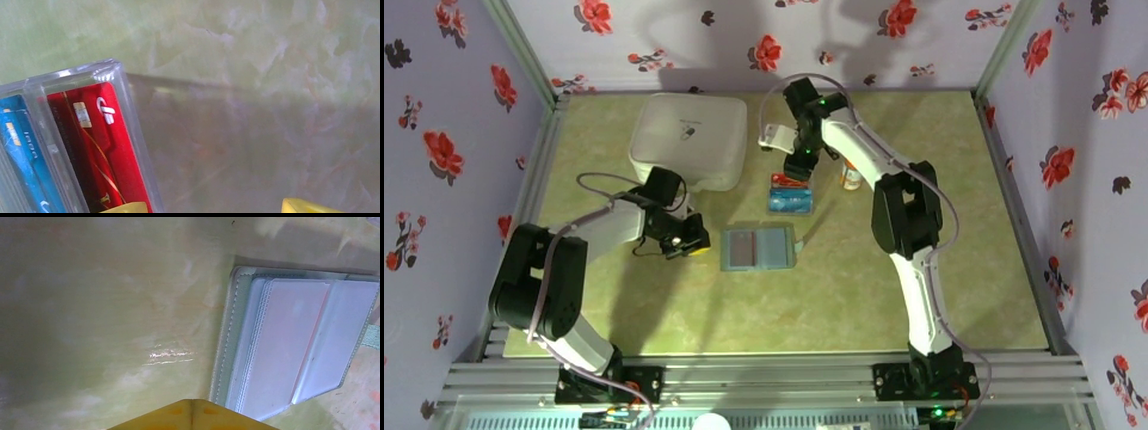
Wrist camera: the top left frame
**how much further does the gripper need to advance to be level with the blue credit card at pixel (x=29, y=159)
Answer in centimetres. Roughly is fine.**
2 centimetres

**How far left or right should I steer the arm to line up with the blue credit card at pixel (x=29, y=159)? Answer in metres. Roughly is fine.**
0.08 metres left

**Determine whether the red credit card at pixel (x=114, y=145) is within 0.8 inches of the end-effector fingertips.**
no

